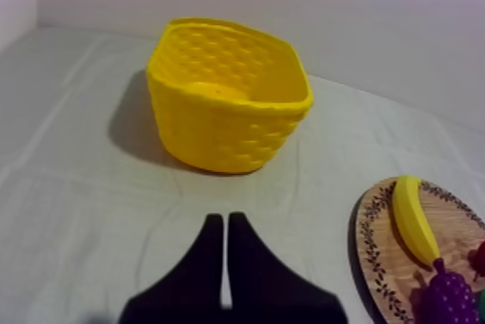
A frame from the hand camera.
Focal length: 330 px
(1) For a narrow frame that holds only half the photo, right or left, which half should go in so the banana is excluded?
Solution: left
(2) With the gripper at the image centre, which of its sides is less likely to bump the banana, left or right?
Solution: left
